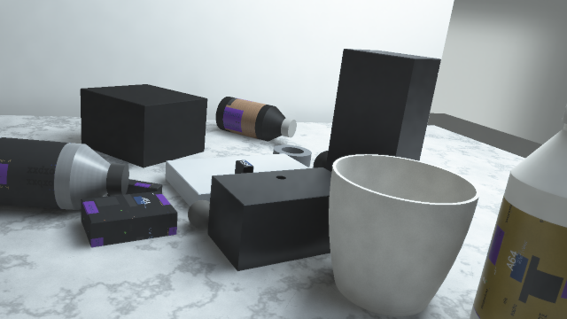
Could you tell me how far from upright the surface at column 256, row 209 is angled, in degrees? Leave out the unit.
0
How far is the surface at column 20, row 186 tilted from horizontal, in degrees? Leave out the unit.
88
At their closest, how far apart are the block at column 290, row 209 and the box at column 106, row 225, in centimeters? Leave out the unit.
2.7
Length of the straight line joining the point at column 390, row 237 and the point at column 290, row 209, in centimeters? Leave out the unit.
9.4
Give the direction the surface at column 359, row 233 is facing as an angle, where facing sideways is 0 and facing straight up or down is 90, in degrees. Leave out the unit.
7
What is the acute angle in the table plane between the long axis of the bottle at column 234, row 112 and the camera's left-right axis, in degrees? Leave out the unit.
28
